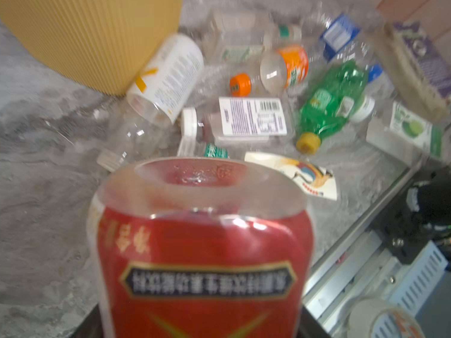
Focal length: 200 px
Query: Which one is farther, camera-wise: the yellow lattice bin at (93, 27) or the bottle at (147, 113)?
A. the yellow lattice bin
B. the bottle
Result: B. the bottle
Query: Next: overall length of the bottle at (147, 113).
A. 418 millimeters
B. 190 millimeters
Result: B. 190 millimeters
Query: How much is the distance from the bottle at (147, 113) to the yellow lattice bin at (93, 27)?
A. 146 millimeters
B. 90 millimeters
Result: B. 90 millimeters
